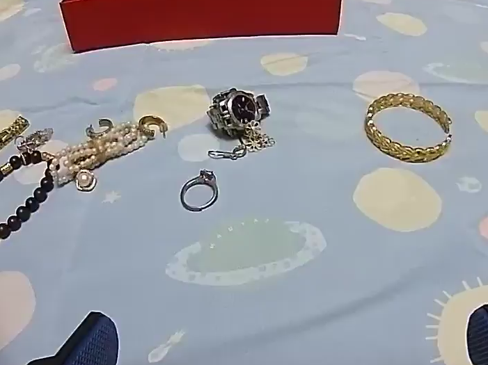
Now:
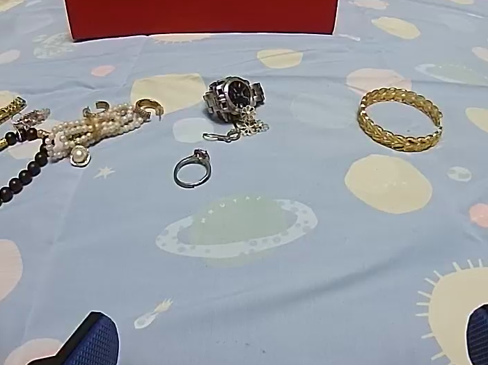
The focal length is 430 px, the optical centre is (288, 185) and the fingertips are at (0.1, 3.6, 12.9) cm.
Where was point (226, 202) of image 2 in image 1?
[234, 226]
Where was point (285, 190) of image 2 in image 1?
[293, 210]
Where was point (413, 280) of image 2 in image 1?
[423, 302]
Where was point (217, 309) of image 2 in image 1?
[228, 338]
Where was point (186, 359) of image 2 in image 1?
out of view
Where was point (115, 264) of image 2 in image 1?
[126, 295]
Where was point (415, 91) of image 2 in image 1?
[423, 95]
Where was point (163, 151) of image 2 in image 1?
[168, 172]
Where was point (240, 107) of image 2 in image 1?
[244, 122]
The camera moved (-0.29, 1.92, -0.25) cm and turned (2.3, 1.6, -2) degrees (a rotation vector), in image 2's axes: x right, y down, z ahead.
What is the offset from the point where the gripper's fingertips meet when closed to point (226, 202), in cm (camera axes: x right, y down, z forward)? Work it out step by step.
In image 1: (234, 226)
Lens distortion: small
Without the rotation = (234, 226) rotated by (-2.3, -1.6, 2) degrees = (220, 242)
Disparity in y = 242 - 202 = 40 px
Pixels from centre = 242 - 185 = 57 px
Depth = (focal length × move down - pixels from centre × move ahead) / disparity = (430 × 1.92 - 57 × (-0.25)) / 40 = (825.6 - (-14.25)) / 40 = 839.85 / 40 = 21.0 cm
Right of the camera = (x - centre x) × depth / focal length = (226 - 288) × 21.0 / 430 = -3.0 cm
Down from the camera = (y - centre y) × depth / focal length = (202 - 185) × 21.0 / 430 = 0.8 cm
From the fingertips = (right, down, depth) - fingertips = (-3.0, 0.8, 21.0) - (0.1, 3.6, 12.9) = (-3.1, -2.8, 8.1) cm
Would the fingertips close on that exact spot? no
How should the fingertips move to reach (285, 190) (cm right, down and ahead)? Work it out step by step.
In image 1: (293, 210)
Lens distortion: small
Without the rotation = (293, 210) rotated by (-2.3, -1.6, 2) degrees = (280, 227)
Disparity in y = 227 - 190 = 37 px
Pixels from centre = 227 - 185 = 42 px
Depth = (focal length × move down - pixels from centre × move ahead) / disparity = (430 × 1.92 - 42 × (-0.25)) / 37 = (825.6 - (-10.5)) / 37 = 836.1 / 37 = 22.6 cm
Right of the camera = (x - centre x) × depth / focal length = (285 - 288) × 22.6 / 430 = -0.2 cm
Down from the camera = (y - centre y) × depth / focal length = (190 - 185) × 22.6 / 430 = 0.3 cm
From the fingertips = (right, down, depth) - fingertips = (-0.2, 0.3, 22.6) - (0.1, 3.6, 12.9) = (-0.3, -3.3, 9.7) cm
Would the fingertips close on that exact spot? no
